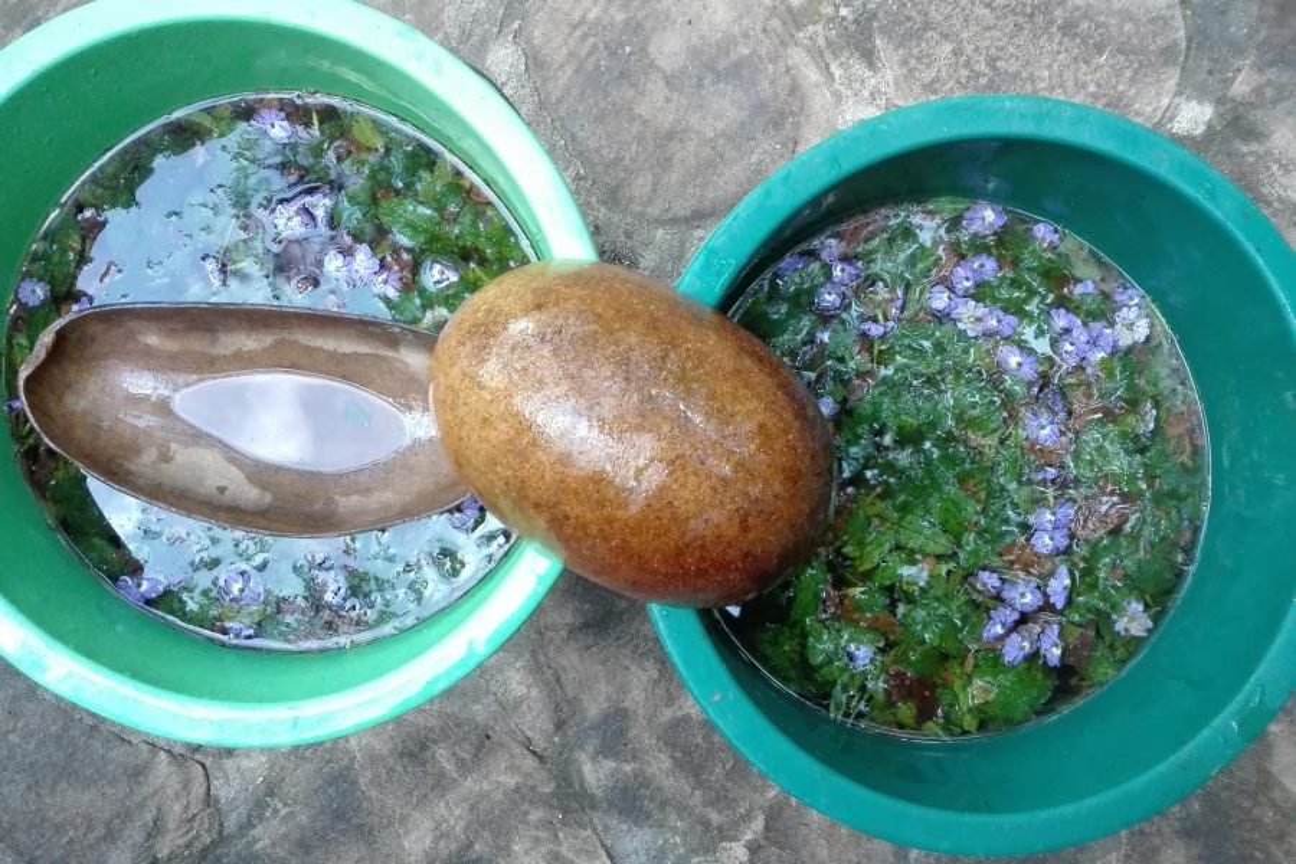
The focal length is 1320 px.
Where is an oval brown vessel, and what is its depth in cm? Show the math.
Pixel: (196, 468)
Edge pixels: (19, 373), (442, 451)
Size in the image = sqrt((442 - 19)**2 + (451 - 373)**2) = 430 px
Real size ~ 23.7 cm
Distance = focal length * real size / size in the image = 1320 * 23.7 / 430 = 72.8 cm
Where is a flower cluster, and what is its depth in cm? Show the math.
Pixel: (1026, 615)
Edge pixels: (991, 570), (1050, 666)
Size in the image = sqrt((1050 - 991)**2 + (666 - 570)**2) = 113 px
Real size ~ 6.5 cm
Distance = focal length * real size / size in the image = 1320 * 6.5 / 113 = 75.9 cm
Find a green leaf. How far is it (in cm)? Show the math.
Pixel: (1008, 690)
Edge pixels: (968, 687), (1051, 691)
Size in the image = sqrt((1051 - 968)**2 + (691 - 687)**2) = 83 px
Real size ~ 4.8 cm
Distance = focal length * real size / size in the image = 1320 * 4.8 / 83 = 76.3 cm
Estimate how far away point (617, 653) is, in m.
0.84
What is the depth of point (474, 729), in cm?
84.7
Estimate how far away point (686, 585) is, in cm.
60.1
